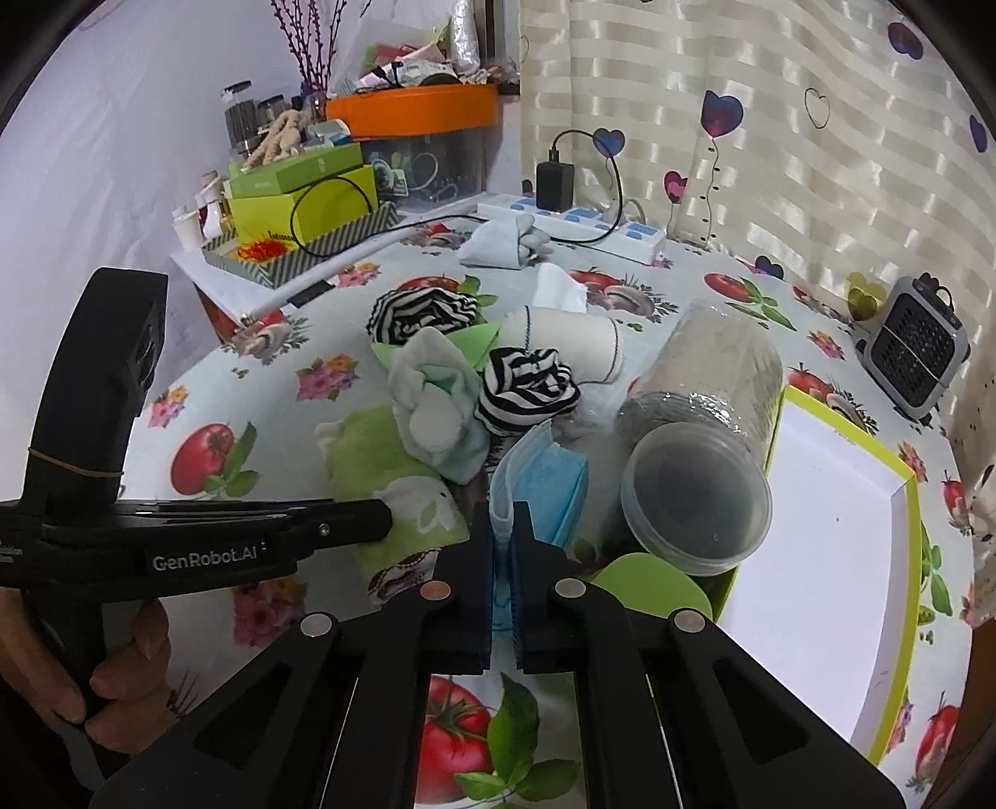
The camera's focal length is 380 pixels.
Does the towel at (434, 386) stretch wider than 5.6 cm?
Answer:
No
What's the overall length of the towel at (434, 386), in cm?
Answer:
7.8 cm
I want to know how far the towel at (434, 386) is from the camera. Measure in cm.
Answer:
18.8 cm
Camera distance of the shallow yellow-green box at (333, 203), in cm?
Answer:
43.5 cm
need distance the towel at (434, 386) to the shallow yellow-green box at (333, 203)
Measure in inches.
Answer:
16.5 in
